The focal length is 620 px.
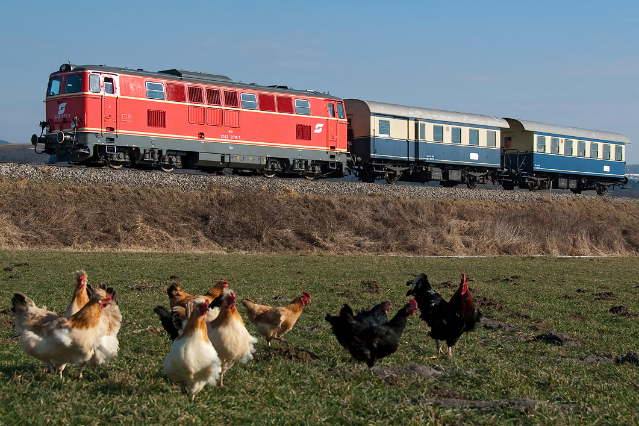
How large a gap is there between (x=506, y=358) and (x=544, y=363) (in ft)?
1.55

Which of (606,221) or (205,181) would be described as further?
(606,221)

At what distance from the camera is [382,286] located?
15.0m

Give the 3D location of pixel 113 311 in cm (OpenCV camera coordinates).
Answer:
(-236, 112, 707)

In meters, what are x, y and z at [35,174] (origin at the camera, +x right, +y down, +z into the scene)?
(-11.34, -1.54, 24.71)

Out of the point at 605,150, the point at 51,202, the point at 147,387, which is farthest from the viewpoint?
the point at 605,150

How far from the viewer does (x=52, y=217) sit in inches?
911

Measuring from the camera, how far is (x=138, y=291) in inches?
508

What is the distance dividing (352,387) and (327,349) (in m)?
1.81

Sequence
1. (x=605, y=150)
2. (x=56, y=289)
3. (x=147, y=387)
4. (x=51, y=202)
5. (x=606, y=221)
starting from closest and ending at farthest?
1. (x=147, y=387)
2. (x=56, y=289)
3. (x=51, y=202)
4. (x=606, y=221)
5. (x=605, y=150)

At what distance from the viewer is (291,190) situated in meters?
29.1

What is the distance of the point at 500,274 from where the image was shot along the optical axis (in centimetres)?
1935

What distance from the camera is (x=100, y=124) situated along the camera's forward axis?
23940 millimetres

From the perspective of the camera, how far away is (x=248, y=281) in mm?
15254

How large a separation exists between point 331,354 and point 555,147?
37758mm

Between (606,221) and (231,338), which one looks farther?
(606,221)

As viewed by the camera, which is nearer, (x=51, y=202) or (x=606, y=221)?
(x=51, y=202)

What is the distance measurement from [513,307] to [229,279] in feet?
22.7

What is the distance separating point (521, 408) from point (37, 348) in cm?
465

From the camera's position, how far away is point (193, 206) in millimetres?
26156

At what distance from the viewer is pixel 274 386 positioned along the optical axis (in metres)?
6.18

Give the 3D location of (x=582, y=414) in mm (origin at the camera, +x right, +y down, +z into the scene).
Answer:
(2349, 1805, 5517)

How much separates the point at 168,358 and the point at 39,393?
125cm
